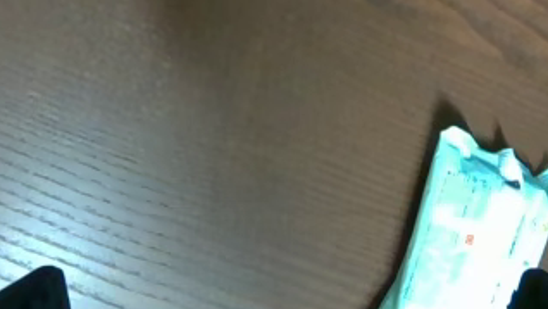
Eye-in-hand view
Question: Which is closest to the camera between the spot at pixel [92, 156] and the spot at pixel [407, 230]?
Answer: The closer one is the spot at pixel [92, 156].

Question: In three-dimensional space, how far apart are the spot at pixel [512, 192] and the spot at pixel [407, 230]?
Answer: Just about 5.6 centimeters.

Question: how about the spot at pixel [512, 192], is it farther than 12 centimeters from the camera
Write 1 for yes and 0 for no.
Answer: 1

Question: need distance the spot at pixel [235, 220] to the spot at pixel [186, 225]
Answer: approx 2.3 centimeters

